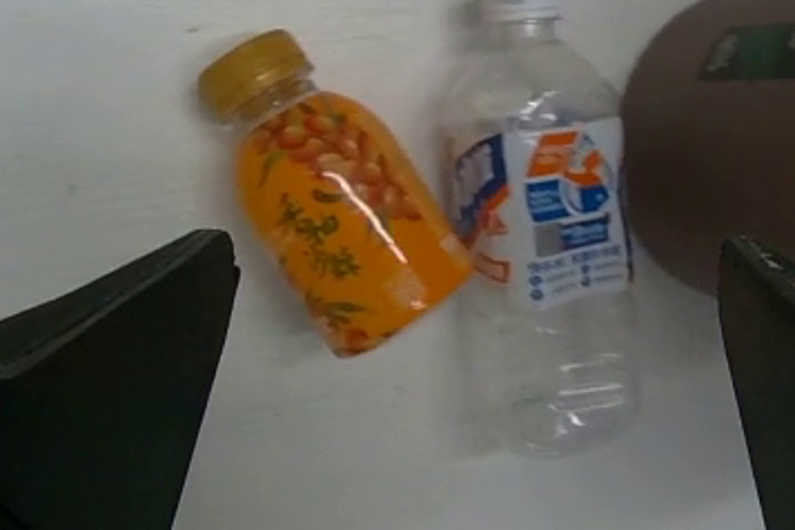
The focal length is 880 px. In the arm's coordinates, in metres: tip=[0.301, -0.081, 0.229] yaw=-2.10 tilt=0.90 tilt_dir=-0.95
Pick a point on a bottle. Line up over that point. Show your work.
Bottle: at (337, 203)
Spot straight below the gripper: (262, 168)
Error right in the image: about 0.022 m
Error up in the image: about -0.012 m
Image right, in the arm's axes = (cos(yaw), sin(yaw)) = (cos(-2.10), sin(-2.10)) = (-0.505, -0.863)
Image up, in the arm's axes = (-sin(yaw), cos(yaw)) = (0.863, -0.505)
Move = error right * image right + error up * image up = 0.022 * (-0.505, -0.863) + (-0.012) * (0.863, -0.505) = (-0.021, -0.013) m
New position = tip + move = (0.301, -0.081) + (-0.021, -0.013) = (0.280, -0.094) m
Length of the move = sqrt((-0.021)^2 + (-0.013)^2) = 0.025 m
Lined up before moving (within 0.02 m)? 0.025 >= 0.02, so no
